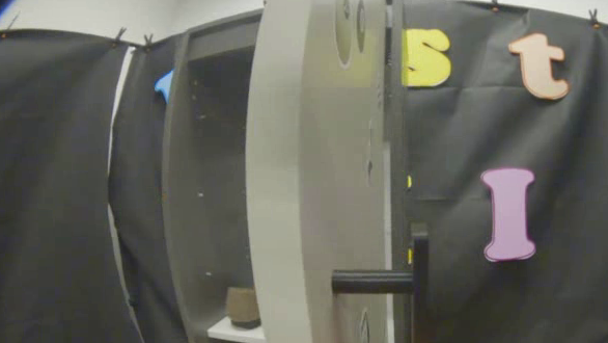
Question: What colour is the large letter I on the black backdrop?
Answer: The letter I is purple.

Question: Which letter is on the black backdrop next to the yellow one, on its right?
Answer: The orange letter t is to the right of the yellow letter.

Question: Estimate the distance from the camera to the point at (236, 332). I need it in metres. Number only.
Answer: 0.564

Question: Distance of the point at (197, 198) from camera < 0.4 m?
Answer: no

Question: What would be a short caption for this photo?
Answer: Tall grey unit before letter-decorated black backdrop

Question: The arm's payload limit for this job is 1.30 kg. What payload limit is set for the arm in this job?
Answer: The payload limit is 1.30 kg.

